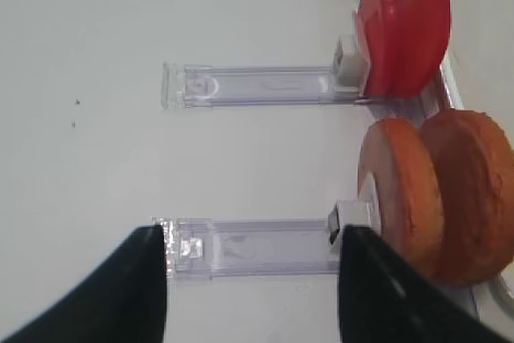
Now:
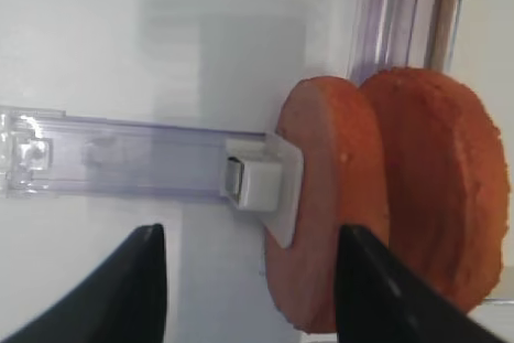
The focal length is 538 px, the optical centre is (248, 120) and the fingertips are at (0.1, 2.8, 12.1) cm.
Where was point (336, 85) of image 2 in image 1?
[391, 122]
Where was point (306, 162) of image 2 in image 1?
[377, 180]
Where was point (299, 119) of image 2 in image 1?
[369, 154]
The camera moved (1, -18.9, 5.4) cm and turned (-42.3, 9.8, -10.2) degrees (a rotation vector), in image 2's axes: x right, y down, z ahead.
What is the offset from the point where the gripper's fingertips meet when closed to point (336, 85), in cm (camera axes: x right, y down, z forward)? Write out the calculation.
Match in image 1: (391, 122)
Lens distortion: small
With the camera's turn undone = (391, 122) rotated by (42.3, -9.8, 10.2) degrees = (361, -325)
Shift in y = -325 - 85 = -410 px
Pixels from centre = -325 - 120 = -445 px
Depth = (focal length * move down - pixels from centre * move ahead) / shift = (538 * (-18.9) - (-445) * 5.4) / (-410) = (-10168.2 - (-2403)) / (-410) = -7765.2 / (-410) = 18.9 cm
Right of the camera = (x - centre x) * depth / focal length = (336 - 248) * 18.9 / 538 = 3.1 cm
Down from the camera = (y - centre y) * depth / focal length = (85 - 120) * 18.9 / 538 = -1.2 cm
Offset = (right, down, depth) - fingertips = (3.1, -1.2, 18.9) - (0.1, 2.8, 12.1) = (3.0, -4.0, 6.8) cm
Between the fingers? no
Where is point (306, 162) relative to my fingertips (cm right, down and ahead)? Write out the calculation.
Match in image 1: (377, 180)
Lens distortion: small
With the camera's turn undone = (377, 180) rotated by (42.3, -9.8, 10.2) degrees = (322, -243)
Shift in y = -243 - 162 = -405 px
Pixels from centre = -243 - 120 = -363 px
Depth = (focal length * move down - pixels from centre * move ahead) / shift = (538 * (-18.9) - (-363) * 5.4) / (-405) = (-10168.2 - (-1960.2)) / (-405) = -8208 / (-405) = 20.3 cm
Right of the camera = (x - centre x) * depth / focal length = (306 - 248) * 20.3 / 538 = 2.2 cm
Down from the camera = (y - centre y) * depth / focal length = (162 - 120) * 20.3 / 538 = 1.6 cm
Offset = (right, down, depth) - fingertips = (2.2, 1.6, 20.3) - (0.1, 2.8, 12.1) = (2.1, -1.2, 8.2) cm
Between the fingers? no
